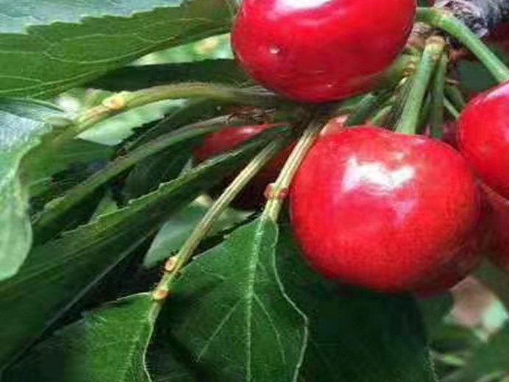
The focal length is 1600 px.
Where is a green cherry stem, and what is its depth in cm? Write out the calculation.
Location: (162, 96)
Edge pixels: (49, 141), (272, 93)
Span in pixels = √((272 - 49)² + (141 - 93)²) = 228 px
Actual span ≈ 2.9 cm
Depth = focal length · actual span / span in pixels = 1600 · 2.9 / 228 = 20.4 cm
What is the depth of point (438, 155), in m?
0.198
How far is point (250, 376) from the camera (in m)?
0.196
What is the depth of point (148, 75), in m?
0.222
